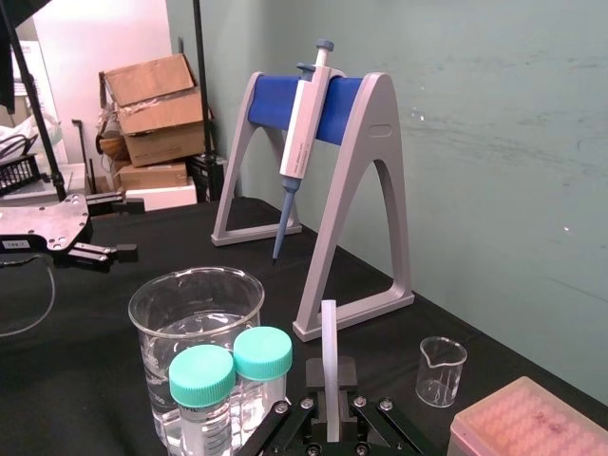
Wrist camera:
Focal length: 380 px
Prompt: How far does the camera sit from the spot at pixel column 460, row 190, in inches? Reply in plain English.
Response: The camera sees the spot at pixel column 460, row 190 at a depth of 28.4 in.

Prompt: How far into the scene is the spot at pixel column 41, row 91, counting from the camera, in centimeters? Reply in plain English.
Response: The spot at pixel column 41, row 91 is at a depth of 221.6 cm.

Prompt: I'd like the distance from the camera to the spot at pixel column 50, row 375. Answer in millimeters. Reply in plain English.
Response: The spot at pixel column 50, row 375 lies at roughly 354 mm from the camera.

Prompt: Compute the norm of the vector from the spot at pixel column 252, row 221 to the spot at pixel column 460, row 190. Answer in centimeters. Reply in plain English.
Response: The straight-line distance between the spot at pixel column 252, row 221 and the spot at pixel column 460, row 190 is 41.0 cm.

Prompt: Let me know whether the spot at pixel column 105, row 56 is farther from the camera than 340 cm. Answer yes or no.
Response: No

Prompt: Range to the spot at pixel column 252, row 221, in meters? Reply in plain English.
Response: The estimated depth of the spot at pixel column 252, row 221 from the camera is 0.743 m.

